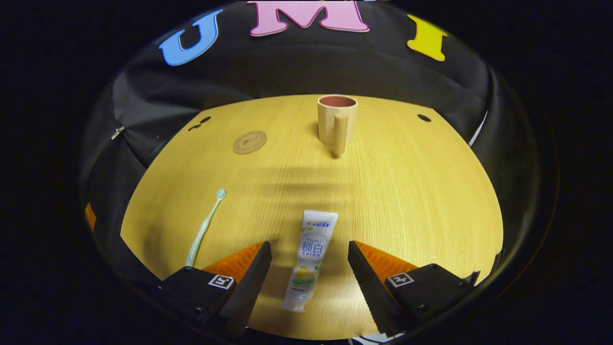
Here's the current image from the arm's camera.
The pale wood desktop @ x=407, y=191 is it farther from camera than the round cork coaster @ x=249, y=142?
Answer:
no
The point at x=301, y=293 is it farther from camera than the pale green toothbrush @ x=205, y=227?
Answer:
no
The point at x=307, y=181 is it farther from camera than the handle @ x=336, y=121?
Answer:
yes
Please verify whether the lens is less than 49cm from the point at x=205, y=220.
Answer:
yes
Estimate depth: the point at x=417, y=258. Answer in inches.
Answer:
Its depth is about 5.8in.
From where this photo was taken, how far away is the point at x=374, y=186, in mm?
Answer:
It's about 237mm away.
